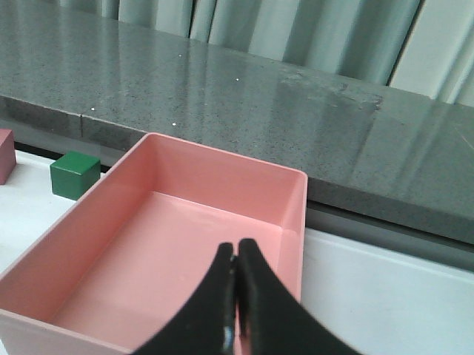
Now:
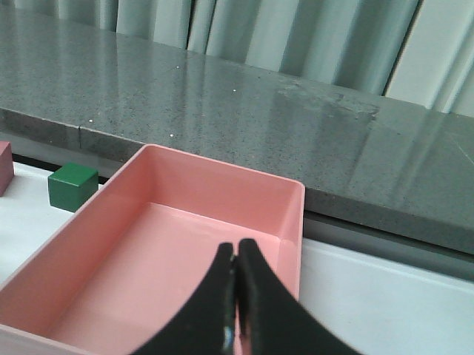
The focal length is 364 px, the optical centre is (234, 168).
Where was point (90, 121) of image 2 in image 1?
[92, 109]
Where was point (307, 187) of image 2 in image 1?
[310, 177]
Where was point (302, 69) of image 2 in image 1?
[306, 59]
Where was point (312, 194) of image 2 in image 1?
[315, 183]
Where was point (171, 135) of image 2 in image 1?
[173, 124]
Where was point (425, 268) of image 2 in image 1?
[427, 259]
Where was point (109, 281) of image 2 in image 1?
[112, 269]
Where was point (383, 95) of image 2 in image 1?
[387, 85]
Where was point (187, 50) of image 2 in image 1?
[190, 39]
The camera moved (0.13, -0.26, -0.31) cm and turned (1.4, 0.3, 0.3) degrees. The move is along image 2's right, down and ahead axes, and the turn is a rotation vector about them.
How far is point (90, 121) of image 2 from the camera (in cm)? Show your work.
Same point in image 1: (92, 109)
Lens distortion: small
With the camera's turn undone = (92, 109) rotated by (-1.4, -0.3, -0.3) degrees = (90, 119)
Shift in y = 119 − 121 = -2 px, too small to triangulate
Depth by eye ≈ 57.9 cm
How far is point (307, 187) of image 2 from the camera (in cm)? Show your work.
Same point in image 1: (310, 177)
Lens distortion: small
With the camera's turn undone = (310, 177) rotated by (-1.4, -0.3, -0.3) degrees = (308, 185)
Shift in y = 185 − 187 = -2 px, too small to triangulate
Depth by eye ≈ 53.3 cm
